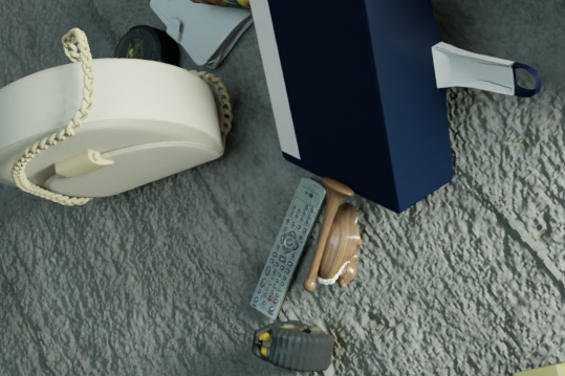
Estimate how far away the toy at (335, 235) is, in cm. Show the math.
Edge pixels: (332, 179), (313, 291)
Physical size across the line of sight ≈ 10.2 cm
Size in the image = √((332 - 313)² + (291 - 179)²) = 114 px
Focal length ≈ 960 px
Distance = focal length · physical size / size in the image = 960 · 10.2 / 114 = 85.9 cm
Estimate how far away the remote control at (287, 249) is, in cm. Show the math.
Edge pixels: (315, 180), (262, 313)
Physical size across the line of sight ≈ 13.7 cm
Size in the image = √((315 - 262)² + (313 - 180)²) = 143 px
Distance = focal length · physical size / size in the image = 960 · 13.7 / 143 = 92.0 cm
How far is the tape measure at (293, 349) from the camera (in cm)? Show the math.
Edge pixels: (253, 337), (333, 353)
Physical size across the line of sight ≈ 7.3 cm
Size in the image = √((333 - 253)² + (353 - 337)²) = 82 px
Distance = focal length · physical size / size in the image = 960 · 7.3 / 82 = 85.5 cm
